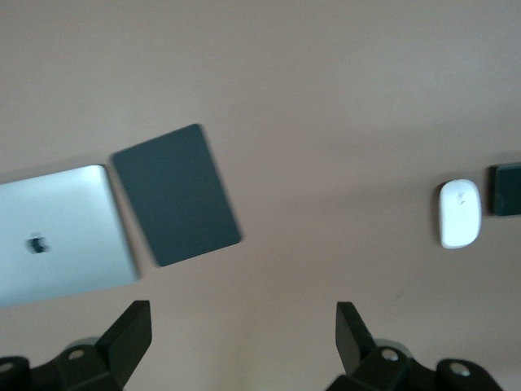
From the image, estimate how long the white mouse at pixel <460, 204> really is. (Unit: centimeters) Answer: 11.1cm
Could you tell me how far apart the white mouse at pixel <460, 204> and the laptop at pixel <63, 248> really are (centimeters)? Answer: 65.8cm
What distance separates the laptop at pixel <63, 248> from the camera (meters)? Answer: 0.536m
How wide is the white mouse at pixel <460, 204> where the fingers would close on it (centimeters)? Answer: 6.4cm
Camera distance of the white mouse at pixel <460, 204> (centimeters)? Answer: 49.3cm
